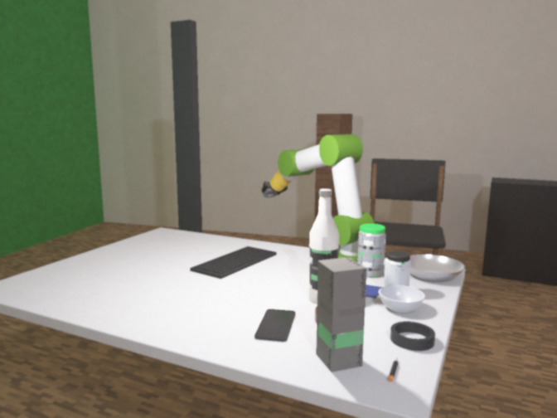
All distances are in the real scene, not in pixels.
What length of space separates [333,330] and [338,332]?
0.042 feet

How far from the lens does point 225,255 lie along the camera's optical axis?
1.581 metres

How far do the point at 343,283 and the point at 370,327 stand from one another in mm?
281

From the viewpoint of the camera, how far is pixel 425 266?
4.915 ft

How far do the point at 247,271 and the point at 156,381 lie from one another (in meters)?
0.831

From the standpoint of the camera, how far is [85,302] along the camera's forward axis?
122.7 centimetres

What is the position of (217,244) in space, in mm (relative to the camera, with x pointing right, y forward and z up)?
(-235, 1782, -137)

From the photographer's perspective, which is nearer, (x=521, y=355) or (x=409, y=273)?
(x=409, y=273)

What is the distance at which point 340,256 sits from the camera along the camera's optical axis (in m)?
1.523

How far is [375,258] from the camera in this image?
1.407 m

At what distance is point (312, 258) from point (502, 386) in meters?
1.279

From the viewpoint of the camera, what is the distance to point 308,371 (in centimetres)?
90.7

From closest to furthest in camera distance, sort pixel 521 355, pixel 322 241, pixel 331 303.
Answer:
1. pixel 331 303
2. pixel 322 241
3. pixel 521 355

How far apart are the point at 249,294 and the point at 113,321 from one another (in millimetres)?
363

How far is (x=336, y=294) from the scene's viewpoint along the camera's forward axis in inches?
34.33

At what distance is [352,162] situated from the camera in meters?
1.529

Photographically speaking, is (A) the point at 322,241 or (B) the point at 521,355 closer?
(A) the point at 322,241

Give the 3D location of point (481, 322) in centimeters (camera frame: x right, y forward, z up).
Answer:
(110.7, 254.3, -61.9)

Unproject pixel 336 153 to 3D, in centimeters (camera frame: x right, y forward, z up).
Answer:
(18.6, 149.6, 17.7)

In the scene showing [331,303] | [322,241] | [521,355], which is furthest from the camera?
[521,355]

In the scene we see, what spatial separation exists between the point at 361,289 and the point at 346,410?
21.7 centimetres

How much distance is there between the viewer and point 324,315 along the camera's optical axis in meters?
0.914
